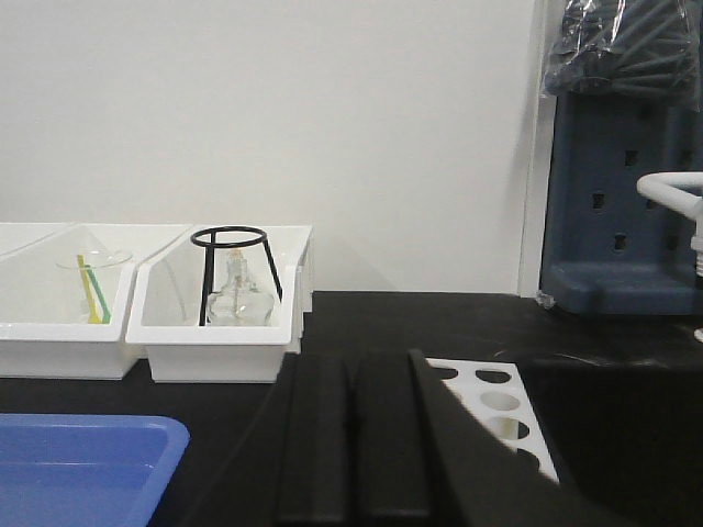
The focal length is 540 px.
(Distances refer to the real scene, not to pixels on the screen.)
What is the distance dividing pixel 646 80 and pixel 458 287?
34.4 centimetres

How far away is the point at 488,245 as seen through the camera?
766 mm

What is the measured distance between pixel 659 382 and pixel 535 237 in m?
0.244

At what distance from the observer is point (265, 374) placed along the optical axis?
0.532 metres

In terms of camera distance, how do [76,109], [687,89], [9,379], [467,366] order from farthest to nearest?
[76,109], [687,89], [9,379], [467,366]

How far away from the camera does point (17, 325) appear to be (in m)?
0.517

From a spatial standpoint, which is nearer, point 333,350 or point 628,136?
point 333,350

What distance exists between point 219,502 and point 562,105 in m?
0.712

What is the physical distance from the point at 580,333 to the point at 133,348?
0.498m

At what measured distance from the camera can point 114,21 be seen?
711 mm

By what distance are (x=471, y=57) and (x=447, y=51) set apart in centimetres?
3.2

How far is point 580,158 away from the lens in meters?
0.702

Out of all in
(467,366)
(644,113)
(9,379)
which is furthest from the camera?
(644,113)

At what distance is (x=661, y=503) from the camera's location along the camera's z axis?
0.405 meters

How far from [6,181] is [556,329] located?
0.766 meters

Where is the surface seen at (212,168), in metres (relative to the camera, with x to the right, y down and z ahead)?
(-0.194, -0.109, 0.756)

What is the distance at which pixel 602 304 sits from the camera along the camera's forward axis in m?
0.661

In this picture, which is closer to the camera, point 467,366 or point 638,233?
point 467,366

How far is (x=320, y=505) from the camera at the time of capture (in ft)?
0.226

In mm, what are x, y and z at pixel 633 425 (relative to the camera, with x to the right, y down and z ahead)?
(247, 157, 489)

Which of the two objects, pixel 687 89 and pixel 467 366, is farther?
pixel 687 89

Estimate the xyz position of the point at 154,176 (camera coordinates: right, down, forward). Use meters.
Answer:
(-0.277, -0.099, 0.763)

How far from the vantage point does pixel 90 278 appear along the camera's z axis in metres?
0.577
